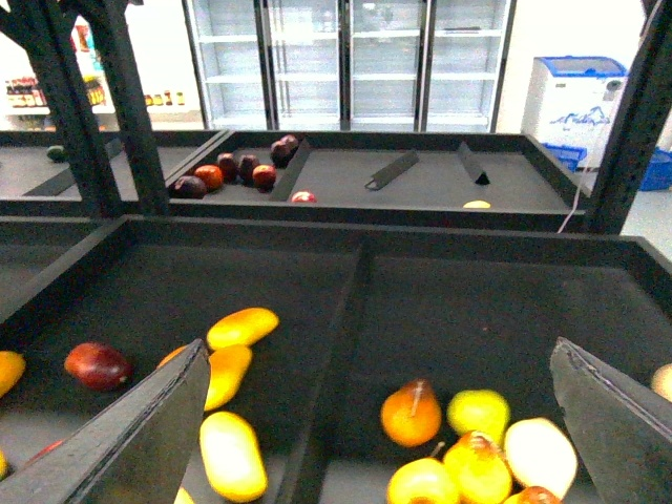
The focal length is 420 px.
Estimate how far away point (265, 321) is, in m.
0.741
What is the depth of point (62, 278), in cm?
82.8
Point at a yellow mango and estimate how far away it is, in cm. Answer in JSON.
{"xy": [246, 326], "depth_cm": 71.4}
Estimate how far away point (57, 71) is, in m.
0.844
